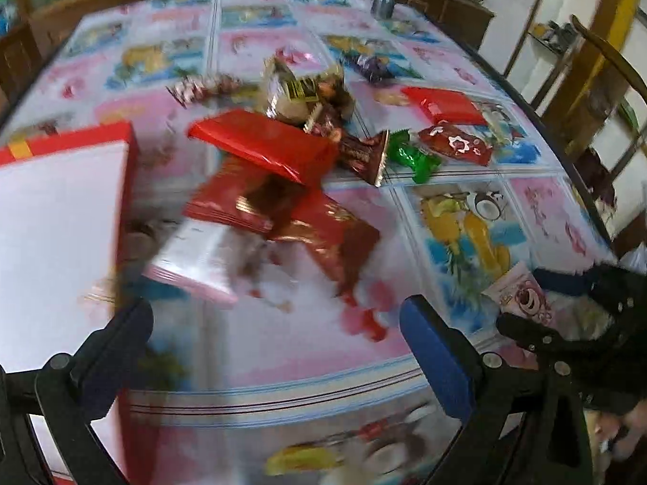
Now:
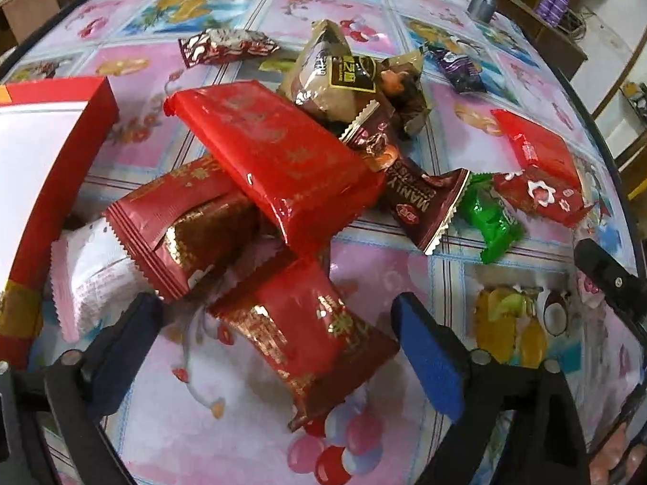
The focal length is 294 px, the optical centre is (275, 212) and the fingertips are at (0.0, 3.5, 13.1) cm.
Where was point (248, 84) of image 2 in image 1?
[238, 110]
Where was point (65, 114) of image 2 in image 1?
[103, 153]
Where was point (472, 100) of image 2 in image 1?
[385, 86]
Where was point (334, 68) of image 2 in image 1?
[290, 89]
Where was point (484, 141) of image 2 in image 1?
[399, 111]
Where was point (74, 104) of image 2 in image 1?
[107, 145]
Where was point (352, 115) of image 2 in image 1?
[307, 116]
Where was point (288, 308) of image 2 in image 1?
[315, 215]
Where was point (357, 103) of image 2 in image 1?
[308, 108]
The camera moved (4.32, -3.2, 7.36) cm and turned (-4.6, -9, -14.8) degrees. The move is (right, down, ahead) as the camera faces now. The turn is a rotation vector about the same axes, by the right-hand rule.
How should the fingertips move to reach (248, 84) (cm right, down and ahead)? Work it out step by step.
Match in image 1: (238, 110)
Lens distortion: small
With the camera's turn undone = (238, 110) rotated by (4.6, 9, 14.8) degrees = (315, 83)
Parallax in x = 315 - 248 = 67 px
Pixels from centre = 315 - 275 = 40 px
Depth = (focal length * move right - pixels from centre * move ahead) / parallax = (294 * 4.32 - 40 * 7.36) / 67 = (1270.08 - 294.4) / 67 = 975.68 / 67 = 14.6 cm
Right of the camera ≈ -1.4 cm
Down from the camera ≈ -6.8 cm
From the fingertips = (right, down, depth) - fingertips = (-1.4, -6.8, 14.6) - (0.0, 3.5, 13.1) = (-1.4, -10.3, 1.5) cm
Between the fingers? no
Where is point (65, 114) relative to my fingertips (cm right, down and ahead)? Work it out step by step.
Match in image 1: (103, 153)
Lens distortion: too large to triangulate
Depth by eye ≈ 15.8 cm
Right of the camera ≈ -14.6 cm
Down from the camera ≈ -6.8 cm
From the fingertips = (right, down, depth) - fingertips = (-14.6, -6.8, 15.8) - (0.0, 3.5, 13.1) = (-14.6, -10.3, 2.7) cm
Between the fingers? no
